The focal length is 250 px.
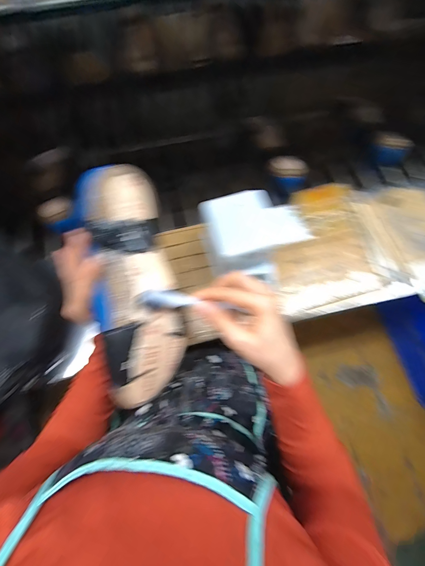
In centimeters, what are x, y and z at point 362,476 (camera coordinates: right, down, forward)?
(62.4, 80.5, 104.9)

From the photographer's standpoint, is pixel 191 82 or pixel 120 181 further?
pixel 191 82

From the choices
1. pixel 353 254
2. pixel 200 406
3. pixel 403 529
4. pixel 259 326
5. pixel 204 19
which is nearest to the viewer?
pixel 259 326

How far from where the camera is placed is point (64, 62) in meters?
0.95

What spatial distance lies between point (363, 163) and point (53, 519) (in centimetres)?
86.0

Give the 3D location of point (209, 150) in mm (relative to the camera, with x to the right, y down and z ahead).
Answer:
(-19, -755, 1434)

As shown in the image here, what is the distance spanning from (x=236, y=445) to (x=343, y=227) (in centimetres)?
44.5

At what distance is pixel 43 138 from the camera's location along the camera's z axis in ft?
3.42

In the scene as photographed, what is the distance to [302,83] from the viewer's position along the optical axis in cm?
118.3

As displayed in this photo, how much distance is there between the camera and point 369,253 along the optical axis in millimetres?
512

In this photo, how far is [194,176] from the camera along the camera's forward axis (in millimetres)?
1531

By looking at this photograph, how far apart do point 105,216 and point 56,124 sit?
3.771ft

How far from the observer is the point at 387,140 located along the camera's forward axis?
2.059ft

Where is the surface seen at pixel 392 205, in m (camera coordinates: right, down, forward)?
(0.385, -0.167, 0.540)

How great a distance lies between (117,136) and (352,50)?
3.516 feet

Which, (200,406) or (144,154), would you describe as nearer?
(200,406)

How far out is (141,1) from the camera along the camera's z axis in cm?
82.0

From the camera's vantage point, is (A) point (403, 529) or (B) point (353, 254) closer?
(B) point (353, 254)

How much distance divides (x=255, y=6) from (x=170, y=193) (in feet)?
2.91

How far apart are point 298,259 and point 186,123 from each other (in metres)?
1.15

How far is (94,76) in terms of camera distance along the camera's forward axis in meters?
1.00

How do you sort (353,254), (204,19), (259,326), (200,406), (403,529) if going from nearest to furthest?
(259,326), (200,406), (353,254), (204,19), (403,529)

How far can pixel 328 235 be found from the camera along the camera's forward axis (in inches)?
19.92
